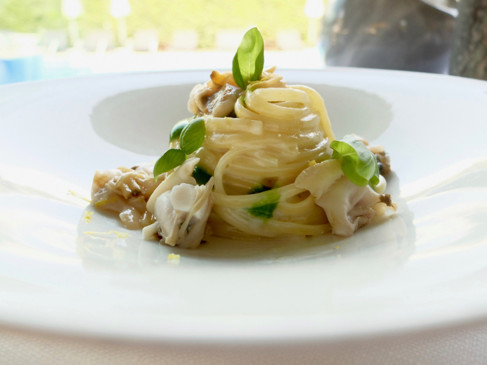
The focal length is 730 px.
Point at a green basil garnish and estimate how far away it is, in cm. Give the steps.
Pixel: (249, 59)
Endpoints: (241, 88), (256, 28)
Apparent span = √((256 - 241)² + (88 - 28)²) = 62 px
True span ≈ 2.5 cm
Depth = focal length · true span / apparent span = 730 · 2.5 / 62 = 29.4 cm
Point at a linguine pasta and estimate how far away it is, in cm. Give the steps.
Pixel: (250, 169)
Endpoints: (92, 190), (386, 154)
Apparent span = √((386 - 92)² + (190 - 154)²) = 296 px
True span ≈ 11.6 cm
Depth = focal length · true span / apparent span = 730 · 11.6 / 296 = 28.6 cm
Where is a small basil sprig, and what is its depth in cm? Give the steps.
Pixel: (185, 143)
Endpoints: (154, 179), (204, 119)
Apparent span = √((204 - 154)² + (179 - 119)²) = 78 px
True span ≈ 3.0 cm
Depth = focal length · true span / apparent span = 730 · 3.0 / 78 = 28.1 cm
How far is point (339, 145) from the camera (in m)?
0.274
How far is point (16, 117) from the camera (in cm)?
34.6
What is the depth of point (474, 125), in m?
0.322
